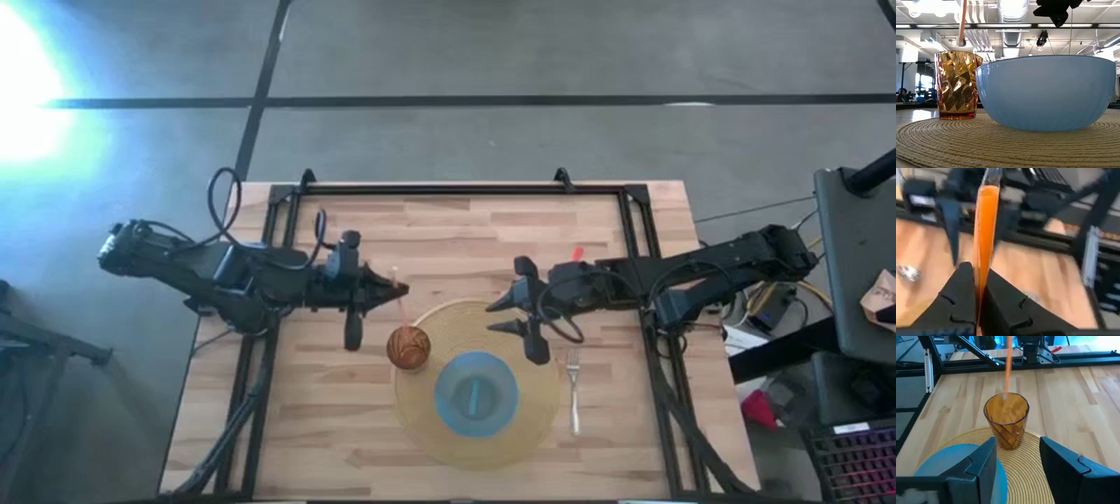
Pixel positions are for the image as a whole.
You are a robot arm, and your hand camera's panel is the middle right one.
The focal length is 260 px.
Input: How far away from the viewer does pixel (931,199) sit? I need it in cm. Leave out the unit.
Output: 30
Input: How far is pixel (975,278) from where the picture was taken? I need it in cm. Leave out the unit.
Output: 9
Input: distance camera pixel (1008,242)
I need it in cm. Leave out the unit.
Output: 74
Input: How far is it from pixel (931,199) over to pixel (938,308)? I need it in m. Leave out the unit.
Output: 0.25
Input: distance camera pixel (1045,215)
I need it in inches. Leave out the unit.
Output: 13
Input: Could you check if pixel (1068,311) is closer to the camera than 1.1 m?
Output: yes
